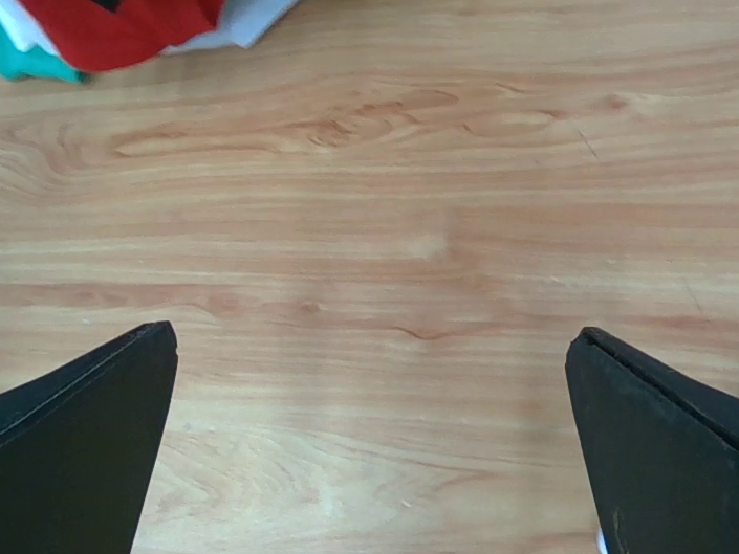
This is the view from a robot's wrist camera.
Operator: whether the spot at pixel x=499, y=423 is farther from the viewer than the spot at pixel x=640, y=459
Answer yes or no.
Robot: Yes.
Operator: Between the spot at pixel x=640, y=459 and the spot at pixel x=720, y=487, how far is it (metres)?
Robot: 0.025 m.
Operator: Tell me how far into the scene the spot at pixel x=720, y=487 sits, measured from the camera. Report lengths in metres.
Robot: 0.083 m.
Operator: depth from camera for the spot at pixel x=94, y=218
Report lengths in metres.
Robot: 0.394 m.
